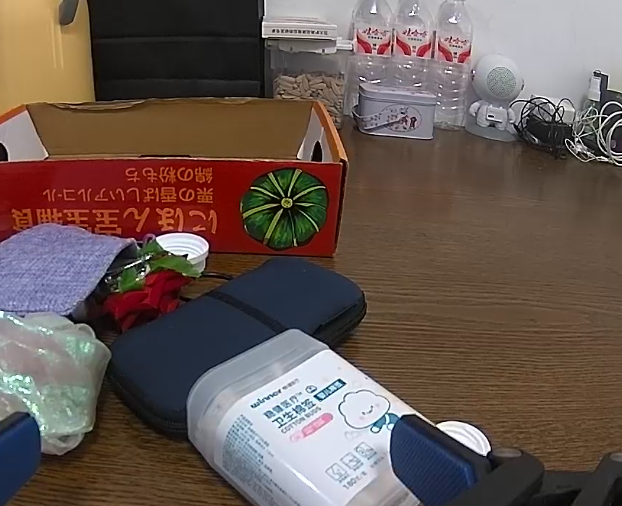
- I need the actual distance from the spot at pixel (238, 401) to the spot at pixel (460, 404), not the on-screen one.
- Estimated: 12 cm.
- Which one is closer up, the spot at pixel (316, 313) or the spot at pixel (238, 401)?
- The spot at pixel (238, 401), I think.
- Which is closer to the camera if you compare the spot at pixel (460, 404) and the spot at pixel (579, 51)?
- The spot at pixel (460, 404), by the look of it.
